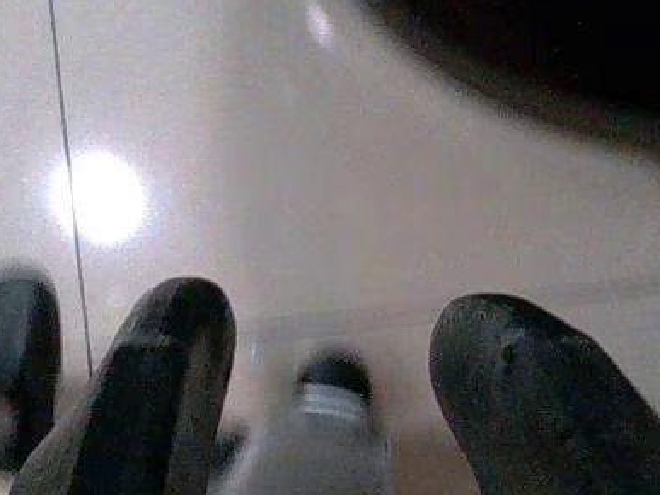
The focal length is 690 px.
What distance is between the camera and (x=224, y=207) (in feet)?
2.021

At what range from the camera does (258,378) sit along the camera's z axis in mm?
604

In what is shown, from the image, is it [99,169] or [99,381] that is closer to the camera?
[99,381]

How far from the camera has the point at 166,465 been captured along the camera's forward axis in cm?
6.1

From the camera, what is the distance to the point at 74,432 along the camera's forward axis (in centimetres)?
6.1

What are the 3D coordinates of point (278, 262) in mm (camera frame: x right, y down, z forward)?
(-46, 13, 612)

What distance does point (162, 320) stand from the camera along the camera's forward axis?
3.07 inches

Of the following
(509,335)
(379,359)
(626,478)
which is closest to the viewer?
(626,478)

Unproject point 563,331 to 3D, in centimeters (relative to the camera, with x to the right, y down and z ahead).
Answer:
(2.7, 1.0, 8.1)

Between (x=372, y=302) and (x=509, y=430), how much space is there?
1.741ft

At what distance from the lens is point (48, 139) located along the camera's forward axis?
0.620 meters

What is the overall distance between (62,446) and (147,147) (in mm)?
588

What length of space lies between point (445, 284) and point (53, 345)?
1.097ft

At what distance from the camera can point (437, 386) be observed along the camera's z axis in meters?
0.107

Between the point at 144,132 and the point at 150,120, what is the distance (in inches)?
0.49

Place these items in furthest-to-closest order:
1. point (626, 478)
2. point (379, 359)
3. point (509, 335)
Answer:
point (379, 359), point (509, 335), point (626, 478)

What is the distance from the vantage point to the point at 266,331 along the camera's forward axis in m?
0.607

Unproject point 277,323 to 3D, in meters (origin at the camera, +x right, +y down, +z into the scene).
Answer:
(-0.047, 0.067, 0.608)

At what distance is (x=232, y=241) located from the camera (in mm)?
614

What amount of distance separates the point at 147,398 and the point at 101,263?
582mm

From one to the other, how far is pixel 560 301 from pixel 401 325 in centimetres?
13.3

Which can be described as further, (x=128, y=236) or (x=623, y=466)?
(x=128, y=236)

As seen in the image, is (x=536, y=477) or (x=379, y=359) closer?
(x=536, y=477)
